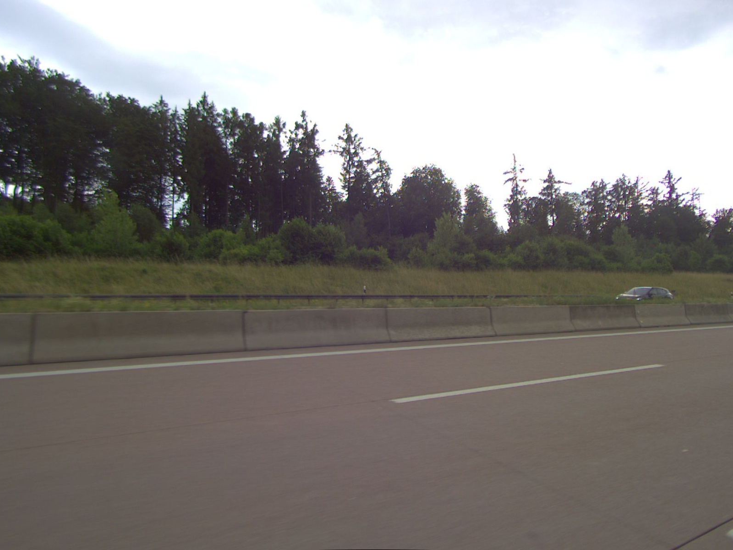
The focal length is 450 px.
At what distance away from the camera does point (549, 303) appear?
46.7ft

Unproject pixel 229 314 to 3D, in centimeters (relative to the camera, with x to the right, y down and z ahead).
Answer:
(-282, 78, 937)

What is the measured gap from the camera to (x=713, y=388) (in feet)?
20.8

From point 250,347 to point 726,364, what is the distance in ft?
29.9

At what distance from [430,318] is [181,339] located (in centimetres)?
607

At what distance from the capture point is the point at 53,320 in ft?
25.8

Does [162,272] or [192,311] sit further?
[162,272]

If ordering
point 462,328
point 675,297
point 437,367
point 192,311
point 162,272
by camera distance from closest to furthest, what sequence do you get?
point 437,367 < point 192,311 < point 462,328 < point 675,297 < point 162,272

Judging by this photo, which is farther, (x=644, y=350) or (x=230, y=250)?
(x=230, y=250)

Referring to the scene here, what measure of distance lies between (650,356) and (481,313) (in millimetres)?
4579

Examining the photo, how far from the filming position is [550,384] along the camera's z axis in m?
6.41

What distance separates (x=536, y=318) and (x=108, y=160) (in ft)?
276

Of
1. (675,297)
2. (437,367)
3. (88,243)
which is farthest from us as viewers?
(88,243)

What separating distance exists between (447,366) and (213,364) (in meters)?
3.90

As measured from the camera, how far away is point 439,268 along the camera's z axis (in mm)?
45725

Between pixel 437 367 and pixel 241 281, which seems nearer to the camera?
pixel 437 367

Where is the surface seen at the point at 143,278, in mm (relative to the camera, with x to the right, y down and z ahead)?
(-14650, 226, 30051)

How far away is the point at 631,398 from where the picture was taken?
5.79 m

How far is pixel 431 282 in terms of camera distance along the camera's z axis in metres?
40.3

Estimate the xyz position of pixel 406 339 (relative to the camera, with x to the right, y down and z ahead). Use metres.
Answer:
(0.97, 1.49, 10.85)

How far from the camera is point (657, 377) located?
22.5 ft

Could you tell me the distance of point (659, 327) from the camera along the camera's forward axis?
1453 cm

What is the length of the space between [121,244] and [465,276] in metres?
30.3
